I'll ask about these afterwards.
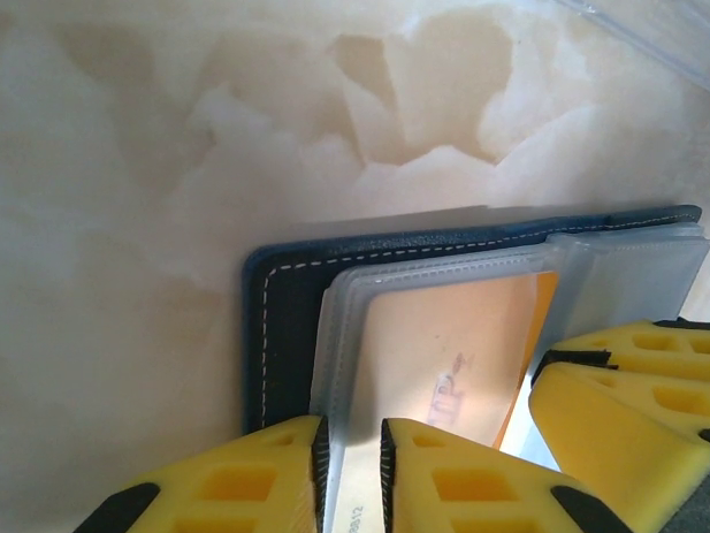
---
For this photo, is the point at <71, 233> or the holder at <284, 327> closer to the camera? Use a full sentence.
The point at <71, 233> and the holder at <284, 327> differ in depth, and the closer of them is the point at <71, 233>.
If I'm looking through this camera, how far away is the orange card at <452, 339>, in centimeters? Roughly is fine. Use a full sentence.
The camera sees the orange card at <452, 339> at a depth of 10 cm.
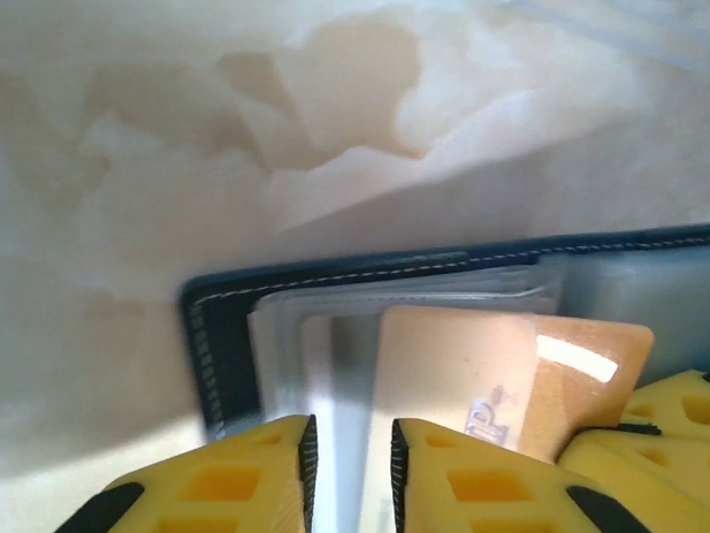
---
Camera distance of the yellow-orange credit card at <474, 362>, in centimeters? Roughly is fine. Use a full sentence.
In camera coordinates, the yellow-orange credit card at <474, 362> has a depth of 10 cm.
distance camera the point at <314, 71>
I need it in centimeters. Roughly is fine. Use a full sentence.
The scene depth at the point at <314, 71> is 8 cm.
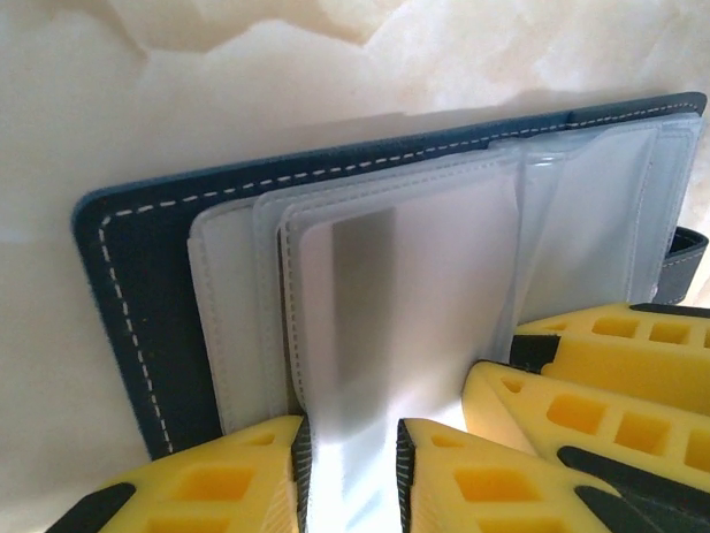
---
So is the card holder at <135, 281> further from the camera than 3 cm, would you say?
yes
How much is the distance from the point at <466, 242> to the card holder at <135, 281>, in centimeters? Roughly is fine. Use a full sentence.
The point at <466, 242> and the card holder at <135, 281> sit about 6 cm from each other.
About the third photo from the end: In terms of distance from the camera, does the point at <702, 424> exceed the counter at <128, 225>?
yes
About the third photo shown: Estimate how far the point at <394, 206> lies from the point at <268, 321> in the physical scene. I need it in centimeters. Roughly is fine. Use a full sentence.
The direct distance between the point at <268, 321> and the point at <394, 206> works out to 3 cm.
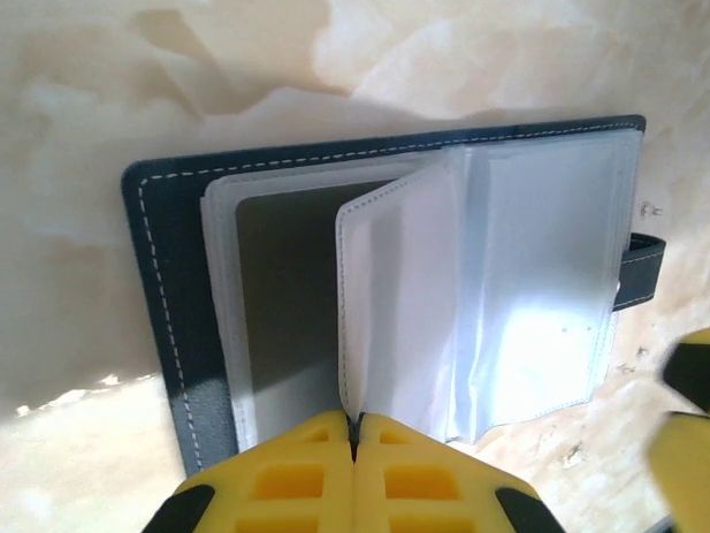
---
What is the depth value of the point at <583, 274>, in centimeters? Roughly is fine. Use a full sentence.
The range from the camera to the point at <583, 274> is 14 cm.
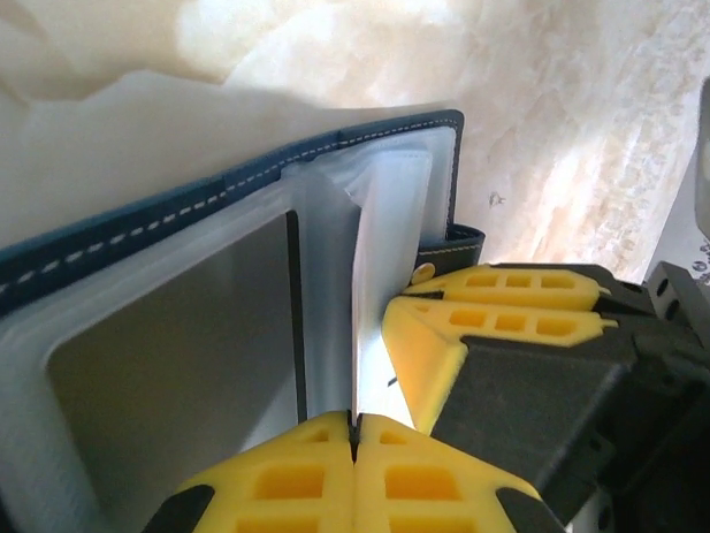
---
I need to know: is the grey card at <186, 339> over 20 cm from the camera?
no
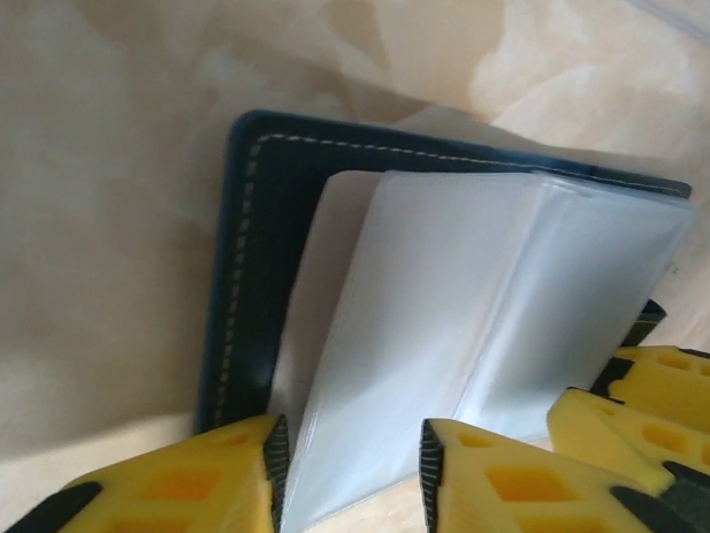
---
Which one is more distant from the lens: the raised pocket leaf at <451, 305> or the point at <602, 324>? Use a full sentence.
Checking the raised pocket leaf at <451, 305> against the point at <602, 324>, the farther from the camera turns out to be the point at <602, 324>.
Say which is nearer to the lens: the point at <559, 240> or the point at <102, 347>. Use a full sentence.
Out of the point at <559, 240> and the point at <102, 347>, closest to the camera is the point at <102, 347>.
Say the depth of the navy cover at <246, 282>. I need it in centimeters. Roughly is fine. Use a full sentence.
The navy cover at <246, 282> appears at a camera distance of 8 cm.
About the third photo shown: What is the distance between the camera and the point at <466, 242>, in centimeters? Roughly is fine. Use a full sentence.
Looking through the camera, the point at <466, 242> is about 9 cm away.
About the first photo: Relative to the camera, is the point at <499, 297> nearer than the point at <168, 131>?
no
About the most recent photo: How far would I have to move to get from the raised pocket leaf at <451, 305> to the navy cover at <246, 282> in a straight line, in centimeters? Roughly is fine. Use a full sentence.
Measured in 3D, the distance from the raised pocket leaf at <451, 305> to the navy cover at <246, 282> is 5 cm.
